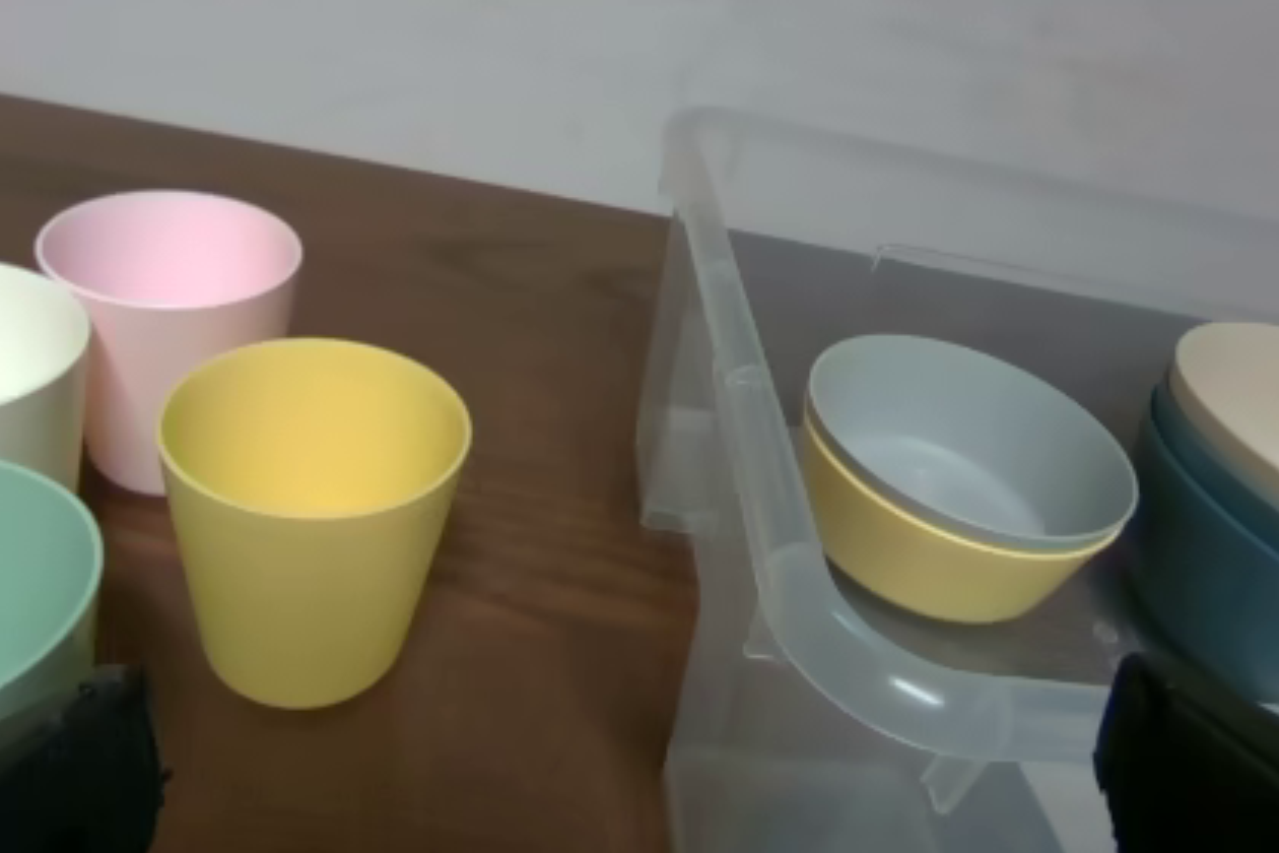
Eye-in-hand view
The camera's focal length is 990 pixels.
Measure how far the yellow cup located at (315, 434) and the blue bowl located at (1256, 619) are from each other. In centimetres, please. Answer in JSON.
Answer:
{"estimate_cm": 30.5}
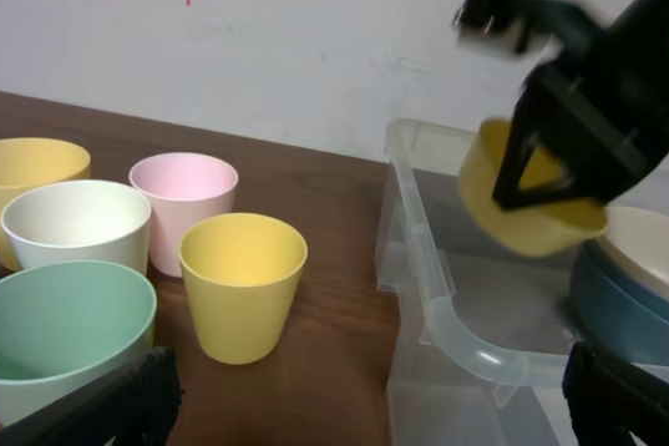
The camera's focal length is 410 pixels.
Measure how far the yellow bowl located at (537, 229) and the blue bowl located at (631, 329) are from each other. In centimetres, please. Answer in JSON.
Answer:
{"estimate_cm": 14.0}
